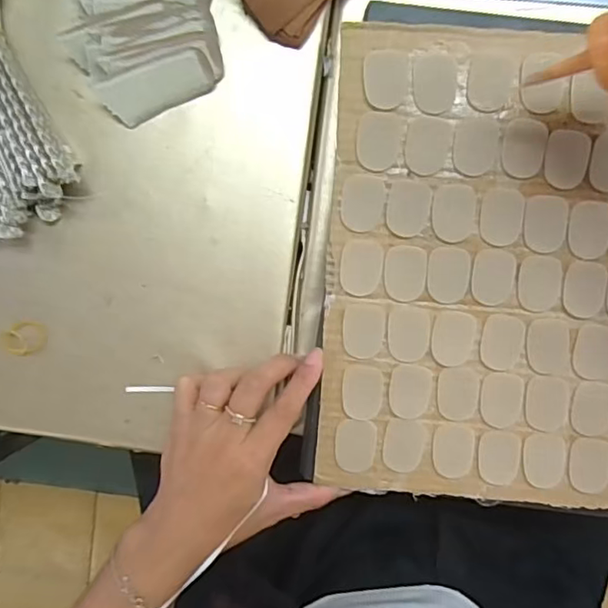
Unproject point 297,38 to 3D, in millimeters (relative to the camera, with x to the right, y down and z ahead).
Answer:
(-4, -168, 362)

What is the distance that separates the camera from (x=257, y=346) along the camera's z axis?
1.247 feet

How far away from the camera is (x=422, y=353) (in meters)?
0.35

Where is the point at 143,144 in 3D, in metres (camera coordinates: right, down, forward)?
(-0.106, -0.105, 0.377)

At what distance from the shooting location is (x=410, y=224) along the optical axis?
1.147 ft

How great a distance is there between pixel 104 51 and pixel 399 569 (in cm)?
40.2

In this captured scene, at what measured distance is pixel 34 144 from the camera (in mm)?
350

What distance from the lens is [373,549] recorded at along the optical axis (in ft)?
1.39

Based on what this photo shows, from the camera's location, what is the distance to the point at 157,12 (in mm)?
347

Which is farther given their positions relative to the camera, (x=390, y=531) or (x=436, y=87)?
(x=390, y=531)

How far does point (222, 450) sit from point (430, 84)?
25.5cm

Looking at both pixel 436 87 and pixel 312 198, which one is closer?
pixel 436 87

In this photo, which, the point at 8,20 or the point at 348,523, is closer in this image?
the point at 8,20

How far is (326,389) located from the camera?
0.36 metres

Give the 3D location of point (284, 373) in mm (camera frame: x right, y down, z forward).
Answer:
(-12, 43, 352)

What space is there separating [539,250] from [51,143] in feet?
1.01

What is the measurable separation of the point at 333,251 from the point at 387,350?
71 mm

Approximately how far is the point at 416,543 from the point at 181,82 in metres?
0.37

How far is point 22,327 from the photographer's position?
0.39 metres

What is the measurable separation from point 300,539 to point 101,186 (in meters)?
0.30

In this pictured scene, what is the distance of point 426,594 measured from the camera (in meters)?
0.39
